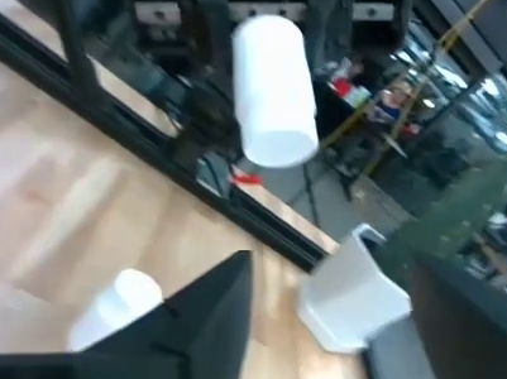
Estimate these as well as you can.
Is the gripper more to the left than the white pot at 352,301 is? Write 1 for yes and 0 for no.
1
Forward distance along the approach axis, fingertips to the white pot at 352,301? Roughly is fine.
0.36 m
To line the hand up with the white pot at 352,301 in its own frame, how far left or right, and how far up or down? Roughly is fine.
0.05 m right, then 0.25 m down
